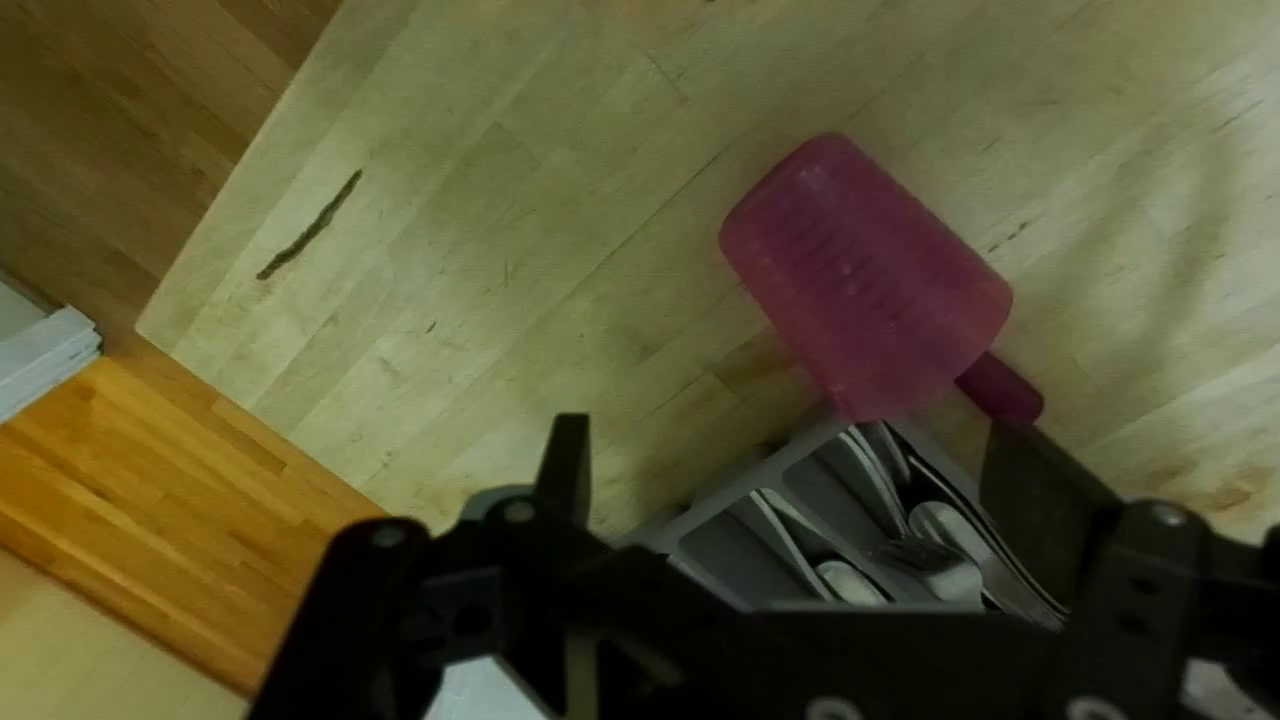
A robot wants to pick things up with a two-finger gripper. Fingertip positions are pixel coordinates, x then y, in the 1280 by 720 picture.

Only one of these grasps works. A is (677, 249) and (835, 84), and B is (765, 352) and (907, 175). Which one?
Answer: B

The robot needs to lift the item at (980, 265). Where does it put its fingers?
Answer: [[761, 348], [963, 208]]

